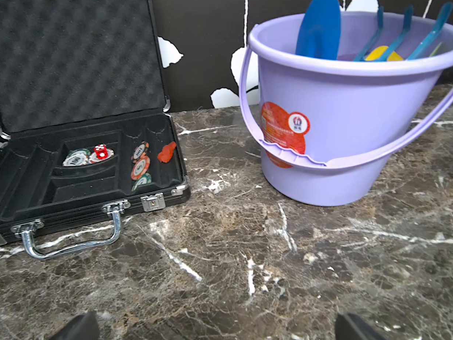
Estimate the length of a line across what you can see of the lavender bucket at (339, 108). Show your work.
Real size ≈ 23.6 cm
Edge pixels: (343, 204), (371, 13)
Size in the image = √((371 - 343)² + (204 - 13)²) = 193 px
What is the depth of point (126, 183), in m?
0.36
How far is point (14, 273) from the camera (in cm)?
28.3
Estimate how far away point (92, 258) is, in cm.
29.1
